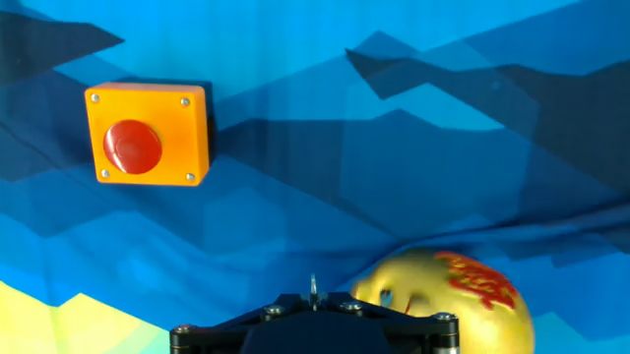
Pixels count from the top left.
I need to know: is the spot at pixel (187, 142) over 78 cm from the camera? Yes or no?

no

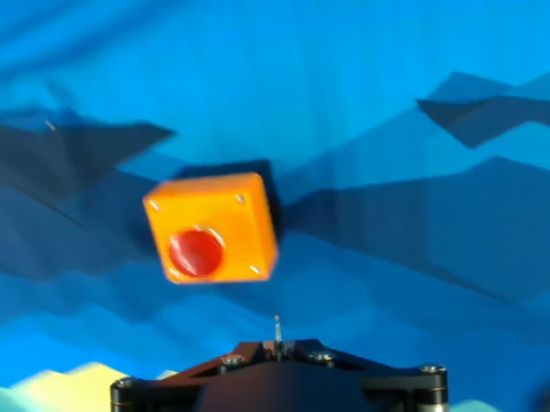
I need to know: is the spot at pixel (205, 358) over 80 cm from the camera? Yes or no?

no

